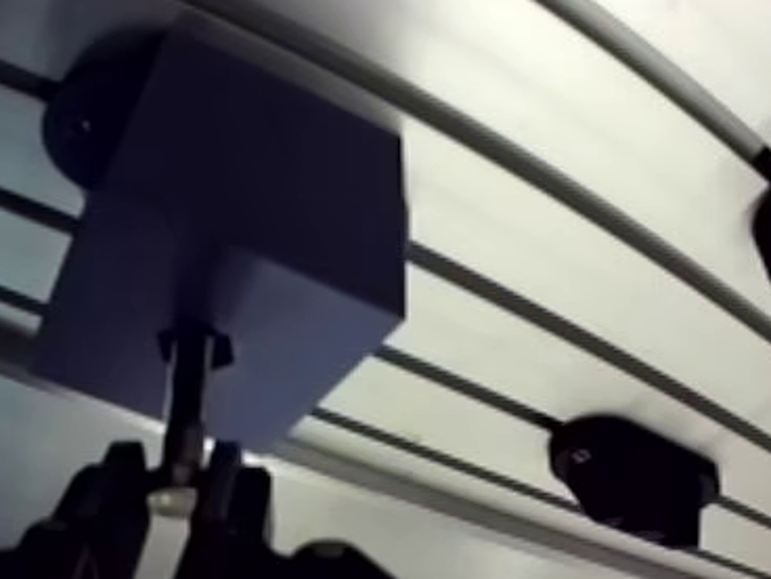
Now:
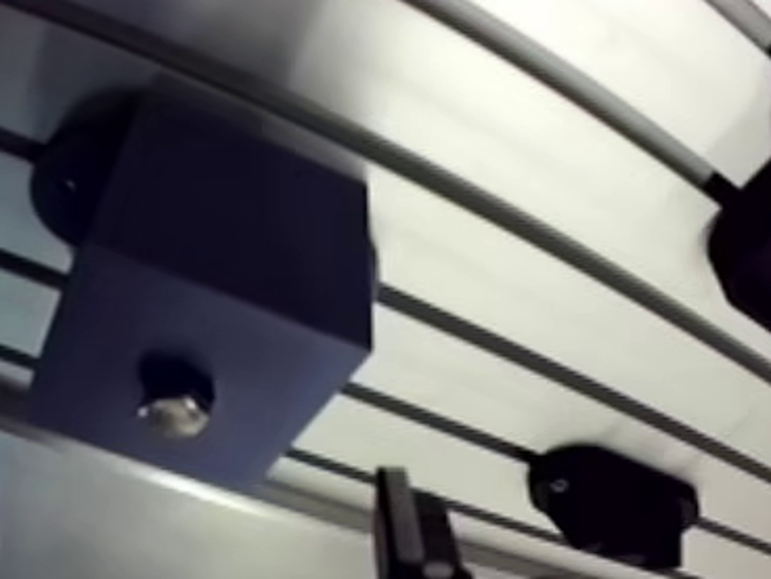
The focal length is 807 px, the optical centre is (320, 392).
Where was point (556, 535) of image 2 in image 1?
[572, 504]
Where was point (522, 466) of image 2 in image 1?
[544, 434]
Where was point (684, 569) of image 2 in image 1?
[700, 548]
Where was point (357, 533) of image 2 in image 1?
[369, 492]
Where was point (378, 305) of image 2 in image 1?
[409, 266]
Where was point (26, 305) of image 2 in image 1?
[35, 250]
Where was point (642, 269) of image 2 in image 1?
[683, 242]
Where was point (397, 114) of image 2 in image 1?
[436, 65]
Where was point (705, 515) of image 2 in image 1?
[725, 493]
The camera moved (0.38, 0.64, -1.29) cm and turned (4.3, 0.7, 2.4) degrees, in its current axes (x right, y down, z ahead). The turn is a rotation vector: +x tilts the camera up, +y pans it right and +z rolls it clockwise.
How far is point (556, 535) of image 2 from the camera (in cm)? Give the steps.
Same point in image 1: (572, 504)
Lens distortion: too large to triangulate
Estimated depth ≈ 41.0 cm
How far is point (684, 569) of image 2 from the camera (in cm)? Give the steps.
Same point in image 1: (700, 548)
Lens distortion: too large to triangulate
Estimated depth ≈ 43.6 cm
